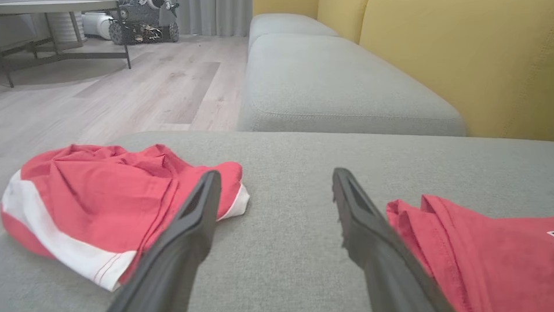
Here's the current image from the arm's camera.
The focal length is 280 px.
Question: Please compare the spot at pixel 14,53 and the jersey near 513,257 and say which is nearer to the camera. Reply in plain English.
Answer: It's the jersey near 513,257.

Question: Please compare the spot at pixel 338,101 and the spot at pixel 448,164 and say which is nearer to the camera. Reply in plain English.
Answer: It's the spot at pixel 448,164.

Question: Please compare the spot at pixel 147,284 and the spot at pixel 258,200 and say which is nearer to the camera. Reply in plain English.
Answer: It's the spot at pixel 147,284.

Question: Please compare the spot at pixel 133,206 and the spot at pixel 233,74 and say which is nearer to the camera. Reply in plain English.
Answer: It's the spot at pixel 133,206.

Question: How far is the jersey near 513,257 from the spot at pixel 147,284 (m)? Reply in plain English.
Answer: 0.247 m

